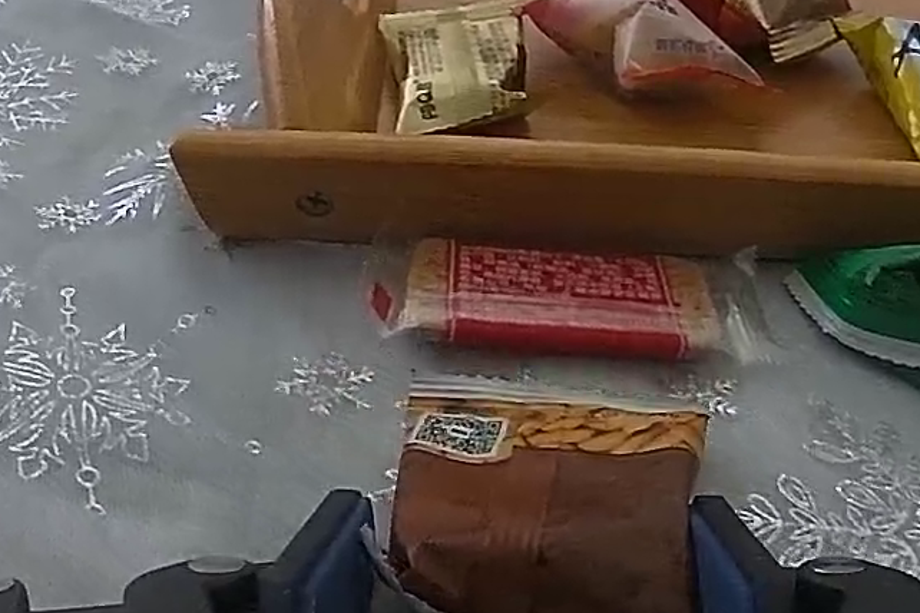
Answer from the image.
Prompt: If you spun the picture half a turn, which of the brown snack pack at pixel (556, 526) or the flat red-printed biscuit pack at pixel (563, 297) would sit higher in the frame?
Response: the brown snack pack

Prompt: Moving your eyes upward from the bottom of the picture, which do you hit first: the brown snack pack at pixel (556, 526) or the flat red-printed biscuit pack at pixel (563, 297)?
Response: the brown snack pack

